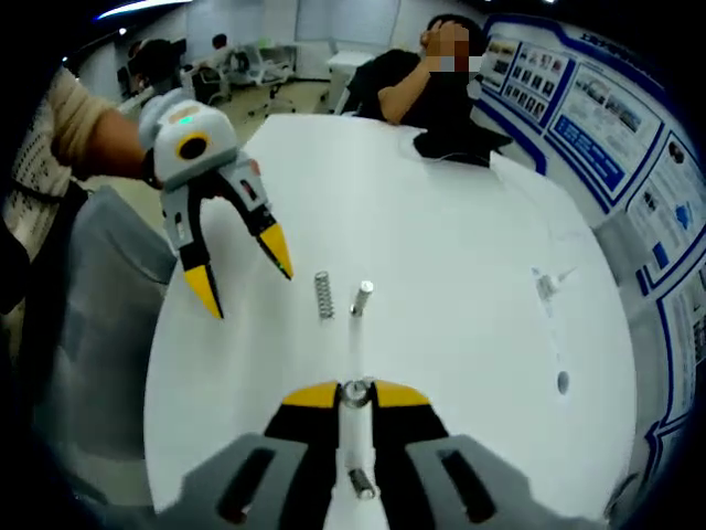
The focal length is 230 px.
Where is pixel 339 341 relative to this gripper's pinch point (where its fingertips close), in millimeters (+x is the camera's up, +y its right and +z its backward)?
(-12, -23, -113)

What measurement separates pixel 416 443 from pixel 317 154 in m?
0.474

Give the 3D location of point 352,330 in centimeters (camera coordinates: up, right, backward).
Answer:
(-6.3, -0.5, -24.7)

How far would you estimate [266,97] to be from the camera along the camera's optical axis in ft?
8.265

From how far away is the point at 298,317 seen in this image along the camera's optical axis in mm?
245

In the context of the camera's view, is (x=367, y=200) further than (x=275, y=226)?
Yes

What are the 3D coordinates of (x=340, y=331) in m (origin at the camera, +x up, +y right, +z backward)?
(-0.064, -0.018, -0.244)

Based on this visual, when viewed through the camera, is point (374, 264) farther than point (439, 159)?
No

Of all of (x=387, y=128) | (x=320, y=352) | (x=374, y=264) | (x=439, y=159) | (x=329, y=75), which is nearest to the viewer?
(x=320, y=352)

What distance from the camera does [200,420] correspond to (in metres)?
0.164

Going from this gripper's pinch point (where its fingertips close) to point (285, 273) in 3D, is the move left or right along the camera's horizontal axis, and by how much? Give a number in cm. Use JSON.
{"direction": "left", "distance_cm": 6.6}

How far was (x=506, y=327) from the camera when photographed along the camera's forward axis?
10.83 inches

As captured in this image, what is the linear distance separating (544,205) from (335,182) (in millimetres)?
603

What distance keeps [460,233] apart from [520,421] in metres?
0.306

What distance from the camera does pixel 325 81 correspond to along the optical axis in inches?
124.17

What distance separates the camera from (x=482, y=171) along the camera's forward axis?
1.644ft

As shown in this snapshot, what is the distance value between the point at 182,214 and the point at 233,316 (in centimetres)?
12.6

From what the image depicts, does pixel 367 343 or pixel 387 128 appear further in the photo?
pixel 387 128

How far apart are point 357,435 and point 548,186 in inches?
37.87

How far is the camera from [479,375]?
23.4 cm

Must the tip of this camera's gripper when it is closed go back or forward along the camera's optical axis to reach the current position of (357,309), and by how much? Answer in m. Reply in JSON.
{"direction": "forward", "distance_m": 0.121}

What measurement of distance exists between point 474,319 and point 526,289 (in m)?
0.143

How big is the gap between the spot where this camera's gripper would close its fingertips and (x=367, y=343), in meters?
0.117

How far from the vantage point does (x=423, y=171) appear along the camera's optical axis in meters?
0.438

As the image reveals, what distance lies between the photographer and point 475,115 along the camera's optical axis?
2.691m

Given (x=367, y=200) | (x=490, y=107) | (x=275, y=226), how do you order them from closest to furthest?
(x=275, y=226), (x=367, y=200), (x=490, y=107)

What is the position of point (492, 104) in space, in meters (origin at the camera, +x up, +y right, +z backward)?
(2.453, 1.976, -2.289)
